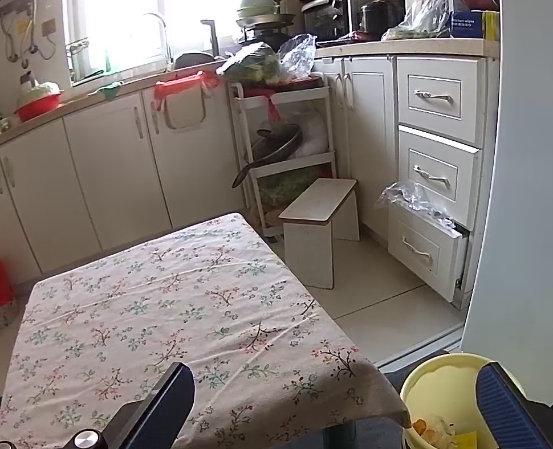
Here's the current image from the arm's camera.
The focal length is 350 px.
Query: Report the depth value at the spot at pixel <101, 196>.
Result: Roughly 145.6 centimeters.
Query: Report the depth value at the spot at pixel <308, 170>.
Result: Roughly 146.8 centimeters.
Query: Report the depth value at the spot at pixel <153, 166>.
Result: Roughly 148.7 centimeters.
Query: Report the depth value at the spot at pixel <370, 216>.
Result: Roughly 131.1 centimeters.
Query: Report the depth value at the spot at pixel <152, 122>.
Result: Roughly 141.1 centimeters.
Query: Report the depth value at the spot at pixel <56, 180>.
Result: Roughly 135.4 centimeters.
